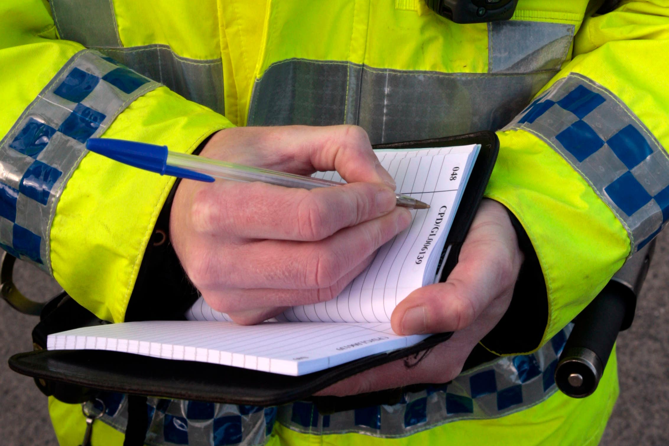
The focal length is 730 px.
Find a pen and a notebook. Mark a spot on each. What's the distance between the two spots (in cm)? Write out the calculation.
Pen: at (209, 167), depth: about 29.3 cm
Notebook: at (331, 317), depth: about 32.3 cm
Difference in the image plane: about 8.0 cm
Depth difference = 32.3 - 29.3 = 3.0 cm
Distance = sqrt(difference in the image plane^2 + depth difference^2) = sqrt(8.0^2 + 3.0^2) = 8.5 cm
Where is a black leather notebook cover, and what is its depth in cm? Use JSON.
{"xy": [247, 379], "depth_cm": 26.8}
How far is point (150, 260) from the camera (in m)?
0.342
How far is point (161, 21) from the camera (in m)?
0.386
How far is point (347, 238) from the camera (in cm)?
30.3
